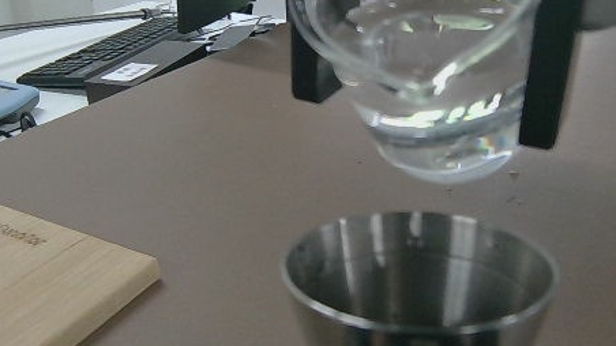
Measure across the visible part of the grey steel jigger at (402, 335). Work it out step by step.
True size ≈ 3.7 cm
Endpoints: (305, 335), (534, 335)
Size in the image = 534 - 305 = 229 px
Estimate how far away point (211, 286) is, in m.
0.430
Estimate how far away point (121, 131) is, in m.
0.667
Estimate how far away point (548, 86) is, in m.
0.147
